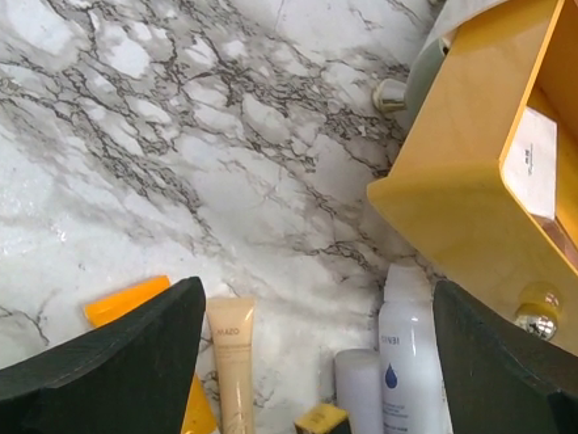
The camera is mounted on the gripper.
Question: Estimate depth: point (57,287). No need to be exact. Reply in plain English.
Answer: Relative to the camera, point (57,287) sits at a depth of 270 mm.

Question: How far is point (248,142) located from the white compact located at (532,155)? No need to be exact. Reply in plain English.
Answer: From point (248,142) to the white compact located at (532,155) it is 172 mm.

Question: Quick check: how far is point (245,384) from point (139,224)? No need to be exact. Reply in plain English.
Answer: A string stretched from point (245,384) to point (139,224) would measure 111 mm.

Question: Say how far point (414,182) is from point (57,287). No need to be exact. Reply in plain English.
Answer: Point (57,287) lies at a distance from point (414,182) of about 186 mm.

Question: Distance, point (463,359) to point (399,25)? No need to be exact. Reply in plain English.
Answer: From point (463,359) to point (399,25) it is 365 mm.

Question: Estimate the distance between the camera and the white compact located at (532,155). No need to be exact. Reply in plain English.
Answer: The camera sees the white compact located at (532,155) at a depth of 255 mm.

